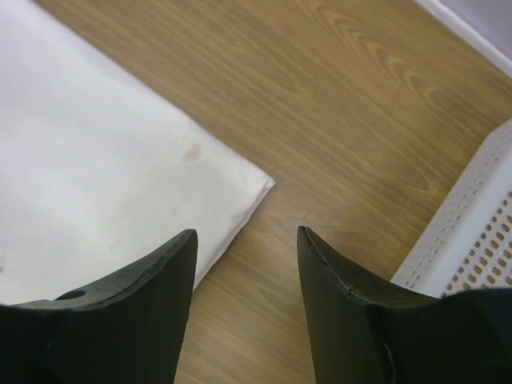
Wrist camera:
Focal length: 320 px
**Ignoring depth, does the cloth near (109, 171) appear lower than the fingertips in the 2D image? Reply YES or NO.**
NO

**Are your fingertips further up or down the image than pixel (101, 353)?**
up

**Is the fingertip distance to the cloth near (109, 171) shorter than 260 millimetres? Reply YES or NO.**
YES

